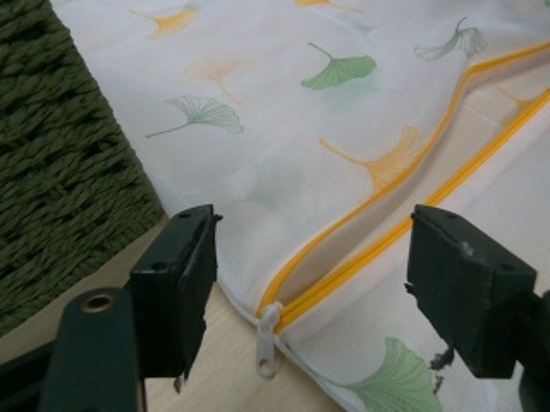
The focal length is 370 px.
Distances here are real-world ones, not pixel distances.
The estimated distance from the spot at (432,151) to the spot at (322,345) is 13 cm.
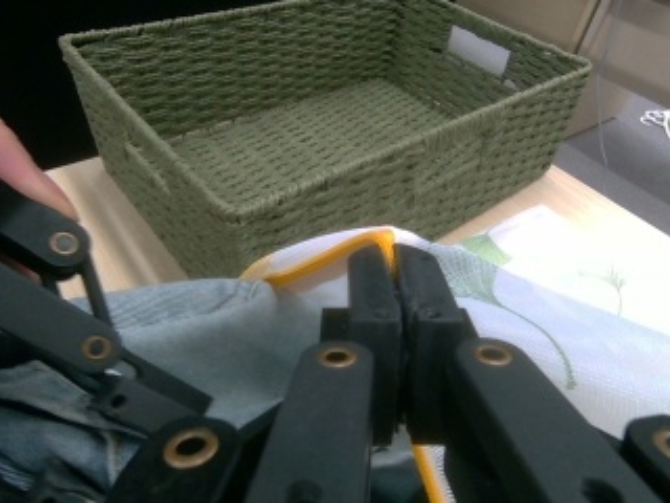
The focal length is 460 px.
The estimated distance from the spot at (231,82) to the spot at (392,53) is 23 cm.
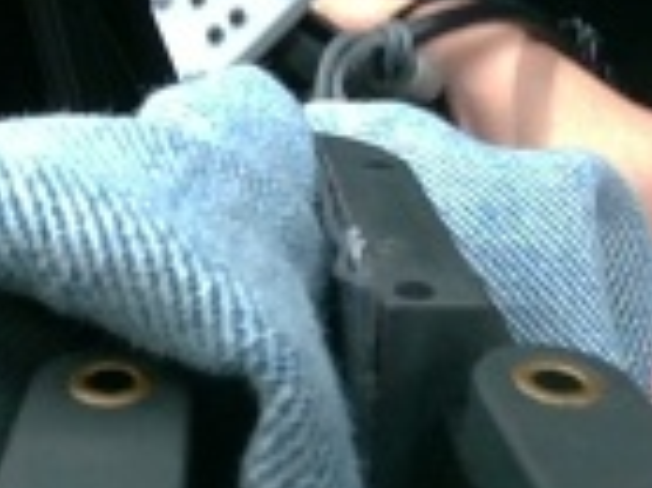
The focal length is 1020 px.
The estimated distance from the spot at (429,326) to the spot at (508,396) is 1 cm.
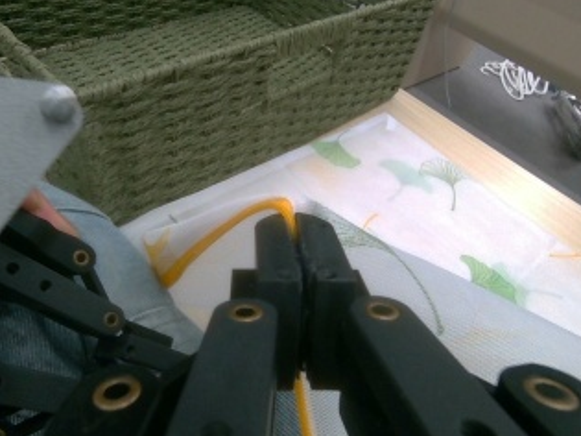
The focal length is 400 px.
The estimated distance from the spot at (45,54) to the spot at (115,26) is 8 cm.
